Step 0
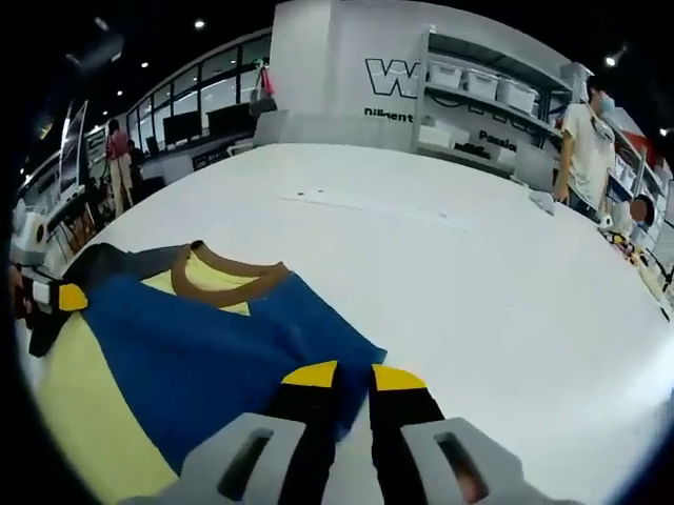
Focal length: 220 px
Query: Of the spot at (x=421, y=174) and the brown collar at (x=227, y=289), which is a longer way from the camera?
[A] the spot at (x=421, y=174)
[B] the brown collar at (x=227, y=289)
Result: A
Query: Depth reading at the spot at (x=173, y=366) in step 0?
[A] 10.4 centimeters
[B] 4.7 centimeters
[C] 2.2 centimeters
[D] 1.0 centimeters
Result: A
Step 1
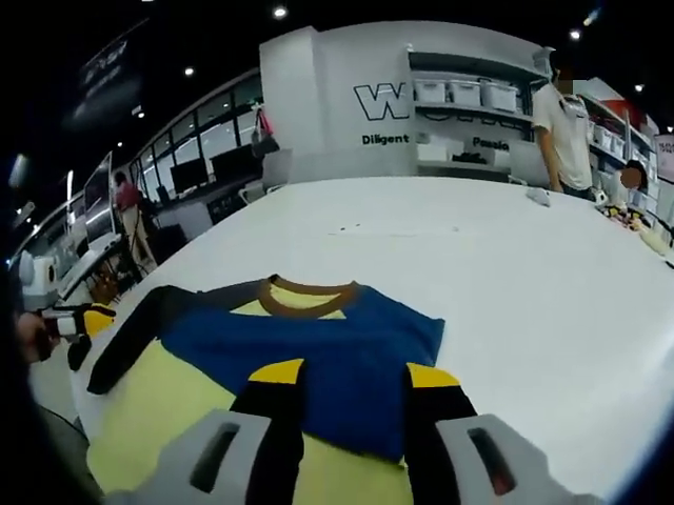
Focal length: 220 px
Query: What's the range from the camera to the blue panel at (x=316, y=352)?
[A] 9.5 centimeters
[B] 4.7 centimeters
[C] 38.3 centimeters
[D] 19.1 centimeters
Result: D
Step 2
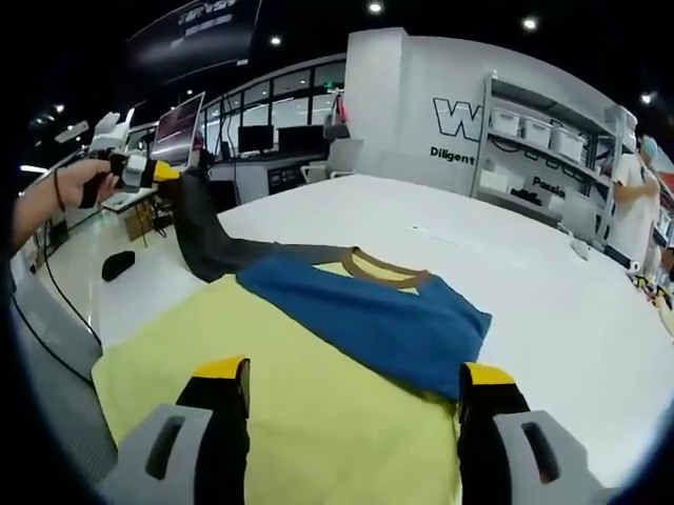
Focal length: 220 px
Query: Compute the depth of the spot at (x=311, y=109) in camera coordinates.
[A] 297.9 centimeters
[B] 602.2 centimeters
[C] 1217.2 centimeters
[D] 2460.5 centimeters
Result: A
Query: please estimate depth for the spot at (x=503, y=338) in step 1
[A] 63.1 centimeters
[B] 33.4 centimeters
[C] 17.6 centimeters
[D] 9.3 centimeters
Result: C
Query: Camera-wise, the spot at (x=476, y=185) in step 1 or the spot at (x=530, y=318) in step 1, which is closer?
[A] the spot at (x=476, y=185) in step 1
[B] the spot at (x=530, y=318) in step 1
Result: B
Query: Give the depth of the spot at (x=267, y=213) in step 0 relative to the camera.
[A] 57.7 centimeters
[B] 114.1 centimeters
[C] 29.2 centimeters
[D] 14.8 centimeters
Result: C
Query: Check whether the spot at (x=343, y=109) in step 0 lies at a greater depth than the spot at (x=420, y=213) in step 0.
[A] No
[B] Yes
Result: B
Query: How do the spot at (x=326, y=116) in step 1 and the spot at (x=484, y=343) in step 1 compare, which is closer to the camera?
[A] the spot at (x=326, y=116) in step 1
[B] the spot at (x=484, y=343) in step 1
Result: B
